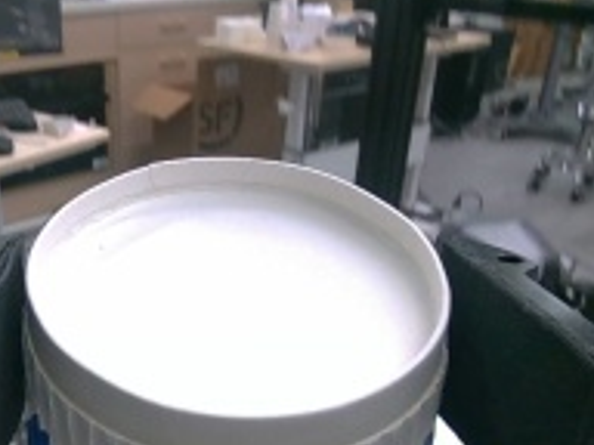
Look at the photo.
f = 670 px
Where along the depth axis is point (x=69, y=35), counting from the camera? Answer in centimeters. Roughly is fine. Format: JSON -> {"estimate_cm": 262}
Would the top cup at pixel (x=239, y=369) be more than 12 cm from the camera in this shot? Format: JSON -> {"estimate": false}
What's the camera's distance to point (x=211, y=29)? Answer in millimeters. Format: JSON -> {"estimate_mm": 3160}
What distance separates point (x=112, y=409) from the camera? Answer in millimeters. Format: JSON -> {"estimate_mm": 73}
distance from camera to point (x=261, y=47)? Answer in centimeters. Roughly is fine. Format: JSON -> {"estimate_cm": 234}
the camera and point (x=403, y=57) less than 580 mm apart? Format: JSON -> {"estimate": false}
